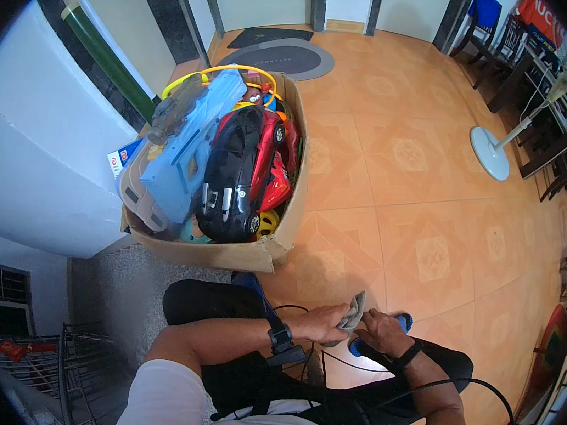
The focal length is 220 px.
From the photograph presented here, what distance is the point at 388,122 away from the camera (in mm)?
923

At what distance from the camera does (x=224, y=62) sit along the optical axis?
3.671 ft

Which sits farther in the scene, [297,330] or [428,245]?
[428,245]

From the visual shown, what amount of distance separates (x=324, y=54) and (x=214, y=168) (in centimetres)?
121.5

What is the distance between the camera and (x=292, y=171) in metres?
0.48

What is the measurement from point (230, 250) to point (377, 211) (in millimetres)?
641

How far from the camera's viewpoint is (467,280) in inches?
27.92

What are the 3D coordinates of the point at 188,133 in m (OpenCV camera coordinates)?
(-0.188, -0.156, 0.384)

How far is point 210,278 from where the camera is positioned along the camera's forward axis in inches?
30.48

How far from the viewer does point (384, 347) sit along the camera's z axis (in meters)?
0.36

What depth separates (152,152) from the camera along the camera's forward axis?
0.39 m

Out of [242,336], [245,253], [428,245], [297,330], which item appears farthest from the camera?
[428,245]

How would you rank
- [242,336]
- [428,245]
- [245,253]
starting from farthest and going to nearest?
1. [428,245]
2. [245,253]
3. [242,336]

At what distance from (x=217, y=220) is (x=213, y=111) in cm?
24.2

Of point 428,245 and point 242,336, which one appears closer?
point 242,336

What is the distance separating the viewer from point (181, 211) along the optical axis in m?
0.39

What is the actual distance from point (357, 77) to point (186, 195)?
3.838ft

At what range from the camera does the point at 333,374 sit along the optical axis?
0.65m

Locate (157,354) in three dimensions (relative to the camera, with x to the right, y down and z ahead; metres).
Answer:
(-0.179, 0.200, 0.222)

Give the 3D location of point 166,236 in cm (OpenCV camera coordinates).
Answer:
(-28.3, 5.7, 47.5)

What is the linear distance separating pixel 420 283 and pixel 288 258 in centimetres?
55.0

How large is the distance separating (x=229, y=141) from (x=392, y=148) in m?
0.77
